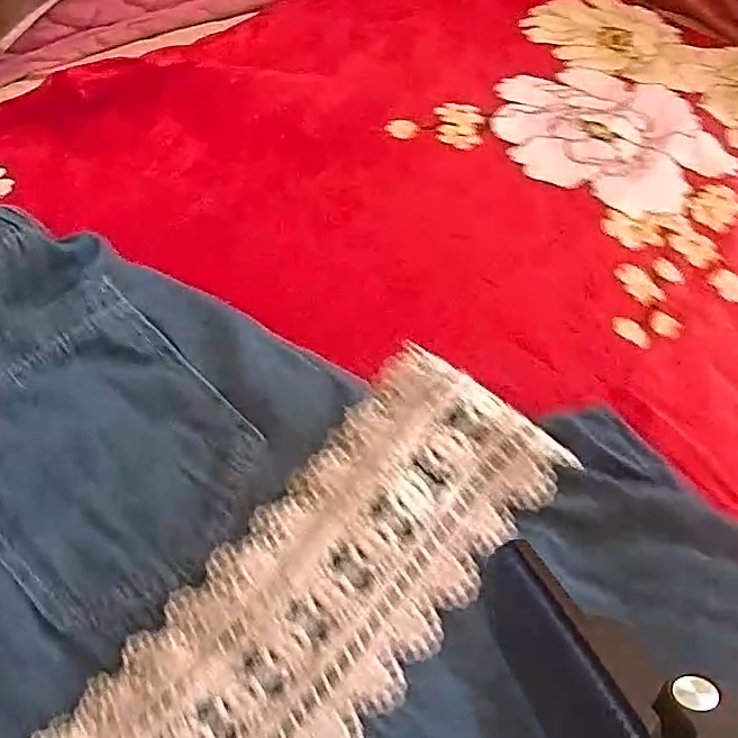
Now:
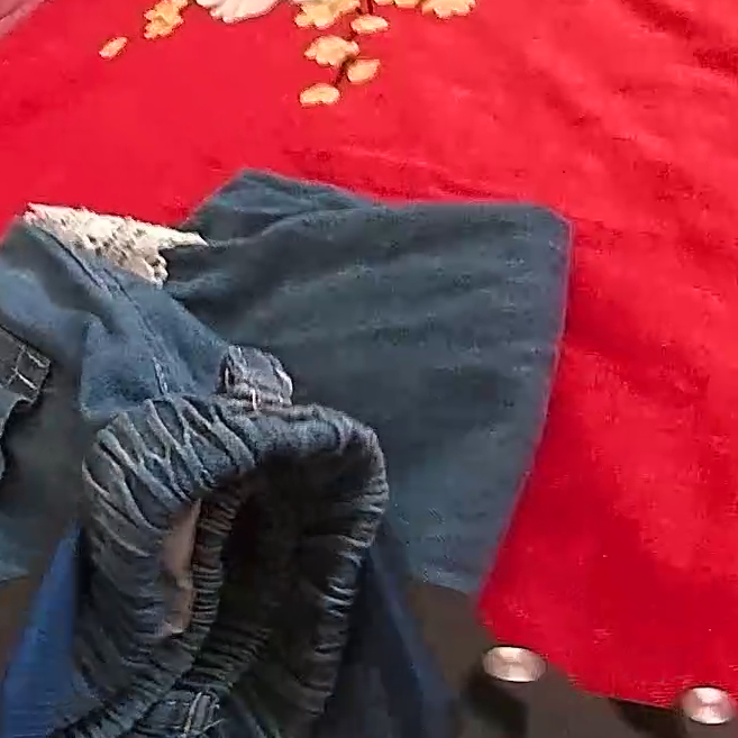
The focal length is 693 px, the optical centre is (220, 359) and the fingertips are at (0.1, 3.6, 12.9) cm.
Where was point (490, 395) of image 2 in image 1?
out of view
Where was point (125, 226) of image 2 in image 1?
[508, 413]
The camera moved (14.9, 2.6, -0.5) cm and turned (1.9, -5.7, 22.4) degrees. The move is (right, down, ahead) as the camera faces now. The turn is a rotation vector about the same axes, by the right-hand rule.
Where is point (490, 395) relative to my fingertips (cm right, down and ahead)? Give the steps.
Match in image 1: out of view, so can't triangulate
Depth by eye ~ 13.3 cm
Right of the camera ~ 5.5 cm
Down from the camera ~ 0.7 cm
Offset = (right, down, depth) - fingertips = (5.5, 0.7, 13.3) - (0.1, 3.6, 12.9) = (5.4, -2.9, 0.4) cm
Between the fingers? no
